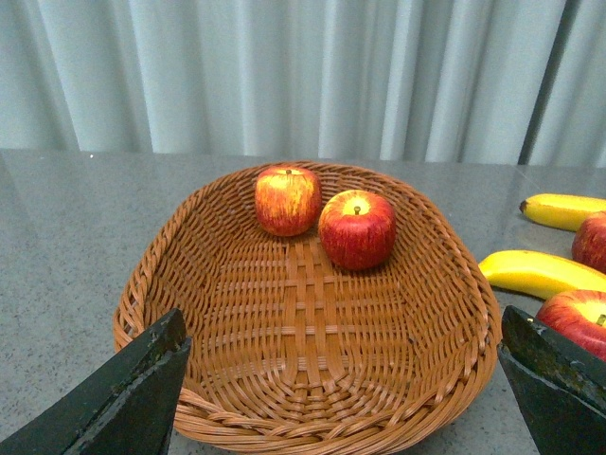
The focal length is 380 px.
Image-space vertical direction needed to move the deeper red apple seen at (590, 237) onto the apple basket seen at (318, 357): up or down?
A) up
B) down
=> B
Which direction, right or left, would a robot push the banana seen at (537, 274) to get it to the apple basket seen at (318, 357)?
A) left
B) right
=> A
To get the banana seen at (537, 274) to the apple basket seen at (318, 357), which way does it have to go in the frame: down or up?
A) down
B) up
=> A
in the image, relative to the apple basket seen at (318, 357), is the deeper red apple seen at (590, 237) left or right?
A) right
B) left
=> A
